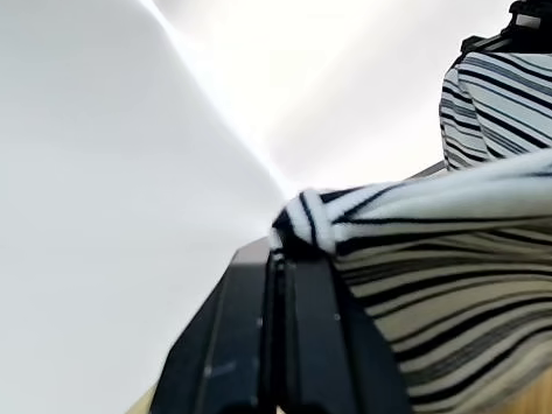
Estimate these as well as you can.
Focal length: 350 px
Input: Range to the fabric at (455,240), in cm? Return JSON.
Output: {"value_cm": 8.9}
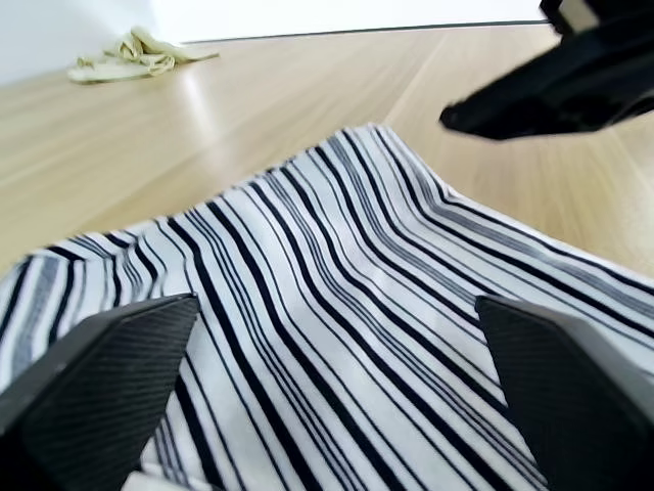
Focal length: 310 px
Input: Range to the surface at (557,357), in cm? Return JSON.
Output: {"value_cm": 6.4}
